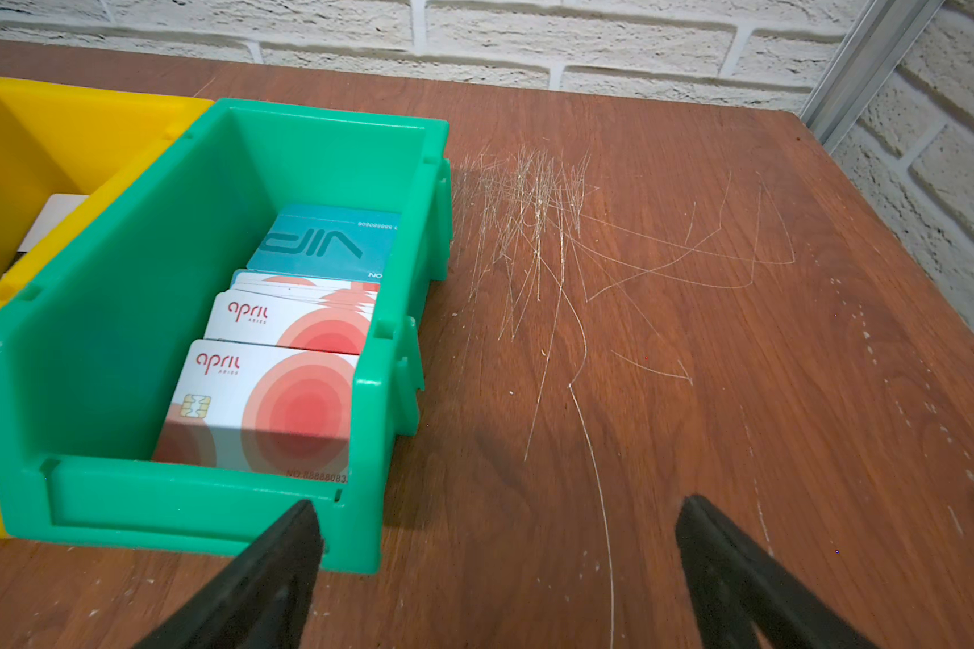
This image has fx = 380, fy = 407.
forward gap from the fingertips along the tool axis to the credit cards at x=270, y=404:
5.9 cm
fingertip approach distance the green bin at x=182, y=510:
1.3 cm
side offset from the gripper to the credit cards at x=270, y=404:
left by 9.7 cm
